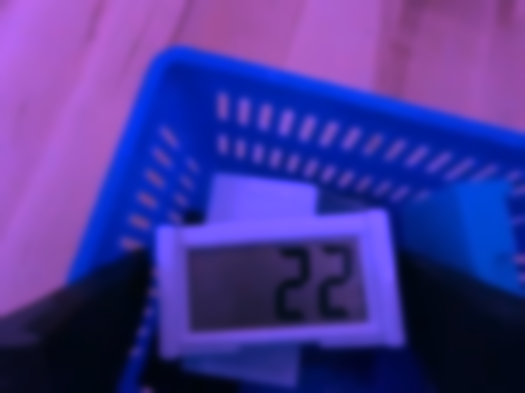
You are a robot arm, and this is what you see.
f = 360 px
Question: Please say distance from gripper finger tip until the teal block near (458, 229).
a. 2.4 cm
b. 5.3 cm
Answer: b. 5.3 cm

